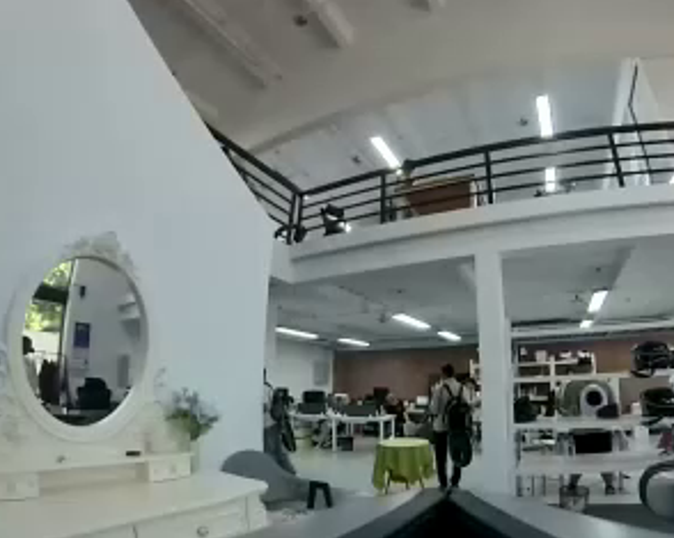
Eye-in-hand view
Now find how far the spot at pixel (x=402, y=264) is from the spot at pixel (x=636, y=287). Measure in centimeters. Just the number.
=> 320.4
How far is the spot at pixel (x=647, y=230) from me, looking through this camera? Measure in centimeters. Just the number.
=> 222.7
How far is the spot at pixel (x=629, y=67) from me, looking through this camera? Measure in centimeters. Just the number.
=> 341.0
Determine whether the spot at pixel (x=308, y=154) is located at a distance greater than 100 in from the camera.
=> yes
